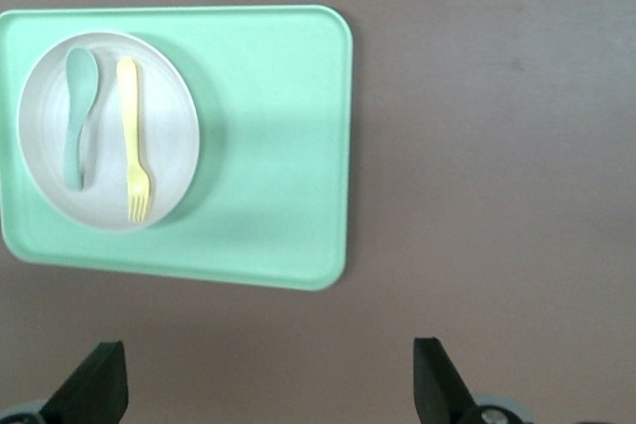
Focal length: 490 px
Q1. Give me the side offset to the grey-green spoon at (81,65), measured from the fingertips. In centimeters, please.
A1. left 20.1cm

Q2. Which way is the tray at (258,218) from the fingertips, left or right, and how far? In centimeters, please.
A2. left 3.0cm

Q3. How much approach distance remains between the fingertips and the fork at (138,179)? In centimeters, please.
A3. 33.7cm

Q4. What distance is the plate at (168,119) from the robot's fingertips? In centimeters, please.
A4. 35.7cm

Q5. How much more must the gripper move forward for its fingers to be level with the grey-green spoon? In centimeters, please.
A5. 32.9cm

Q6. Check the wrist cam and decide if the hand goes up or down to aim at the grey-green spoon.
A6. up

Q7. Is the fork on the left or right of the gripper as seen in the photo?
A7. left

Q8. Along the approach vector, what's the offset from the TCP to the tray at (258,218)? In centimeters, please.
A8. 31.8cm

